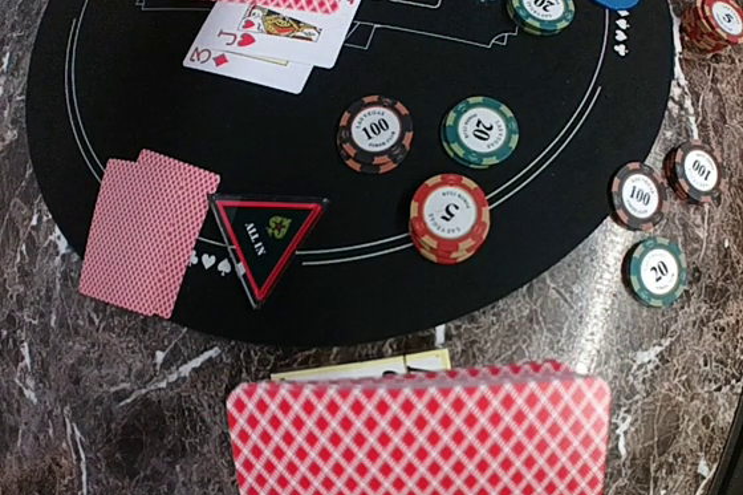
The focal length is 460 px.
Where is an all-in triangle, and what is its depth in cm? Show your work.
Location: (263, 228)
Endpoints: (265, 299), (269, 197)
Apparent span = √((269 - 265)² + (299 - 197)²) = 102 px
Actual span ≈ 5.5 cm
Depth = focal length · actual span / apparent span = 460 · 5.5 / 102 = 24.8 cm
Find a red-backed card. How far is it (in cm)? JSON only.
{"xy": [458, 477], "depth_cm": 6.8}
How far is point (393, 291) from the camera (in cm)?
23.7
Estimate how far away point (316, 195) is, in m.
0.24
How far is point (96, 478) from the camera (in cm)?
23.2
